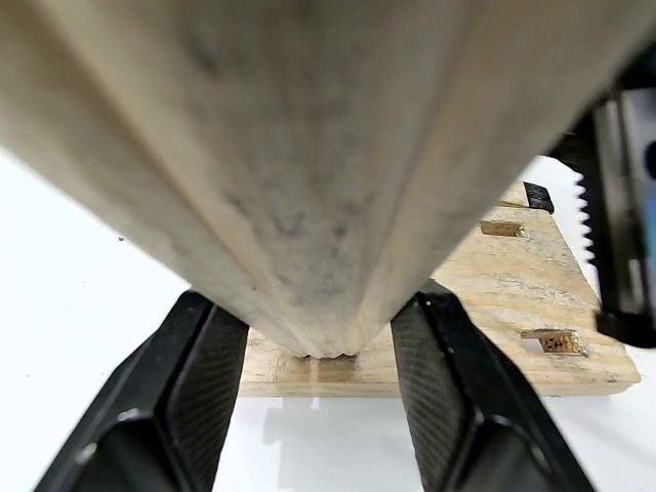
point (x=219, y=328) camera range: 68 mm.
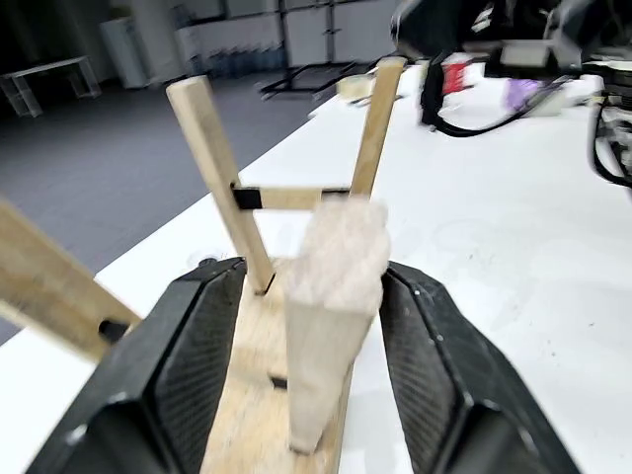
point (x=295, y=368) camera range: 110 mm.
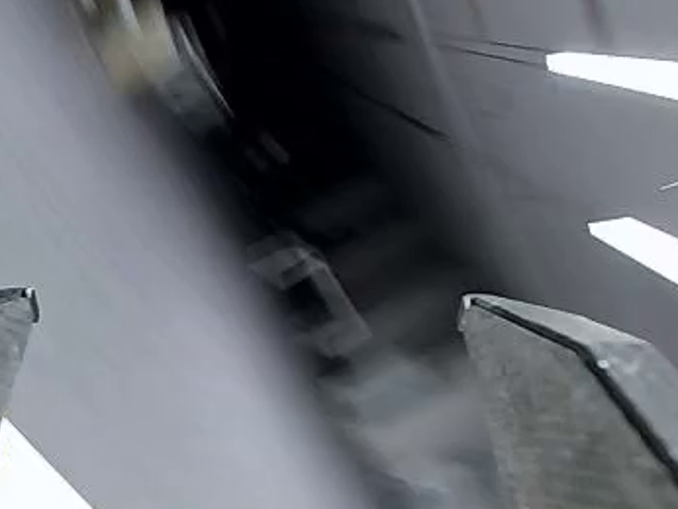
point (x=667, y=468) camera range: 57 mm.
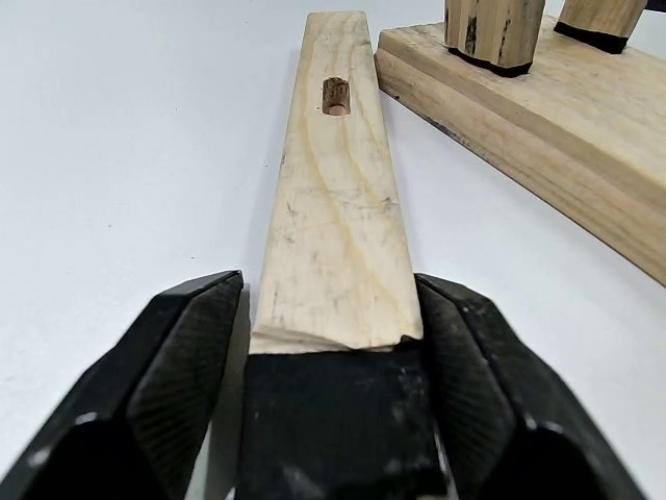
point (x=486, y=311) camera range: 67 mm.
